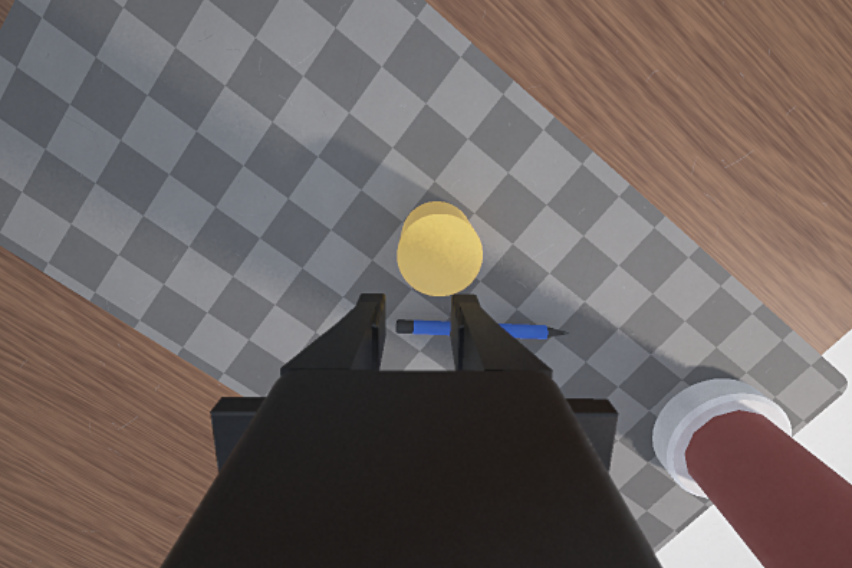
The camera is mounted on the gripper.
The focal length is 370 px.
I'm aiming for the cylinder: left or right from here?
Right.

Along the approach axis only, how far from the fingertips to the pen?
9.0 cm.

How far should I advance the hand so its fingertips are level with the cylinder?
5.1 cm.

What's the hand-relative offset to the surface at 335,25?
Left: 4.8 cm, then up: 13.6 cm, then forward: 9.9 cm.

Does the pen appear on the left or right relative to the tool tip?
Right.

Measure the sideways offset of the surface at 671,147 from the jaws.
Right: 16.1 cm.

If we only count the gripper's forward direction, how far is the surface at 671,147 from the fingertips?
10.2 cm.

